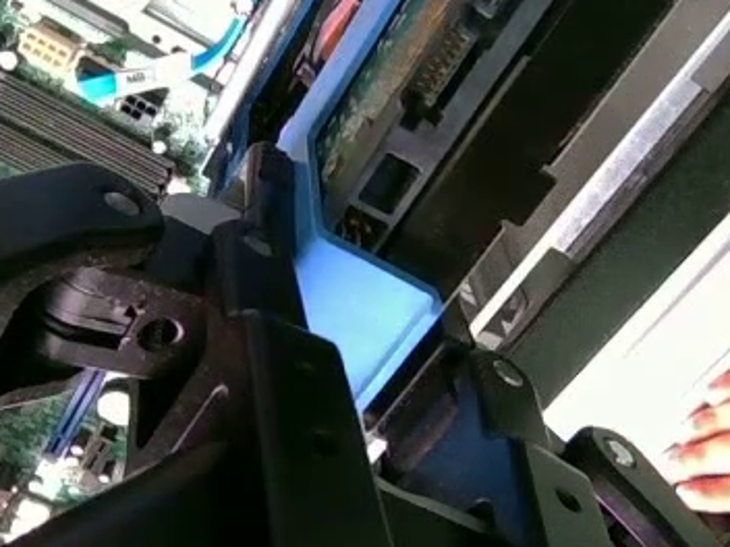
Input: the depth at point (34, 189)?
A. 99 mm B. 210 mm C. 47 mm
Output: A
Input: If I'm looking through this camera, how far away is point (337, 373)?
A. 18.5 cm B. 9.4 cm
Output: B
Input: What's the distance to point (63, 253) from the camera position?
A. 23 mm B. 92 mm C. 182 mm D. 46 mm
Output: B
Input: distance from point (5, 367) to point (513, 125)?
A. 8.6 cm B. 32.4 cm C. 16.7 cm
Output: A
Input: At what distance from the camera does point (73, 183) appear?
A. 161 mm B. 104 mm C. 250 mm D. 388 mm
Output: B
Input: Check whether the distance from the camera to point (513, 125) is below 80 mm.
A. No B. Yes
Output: A
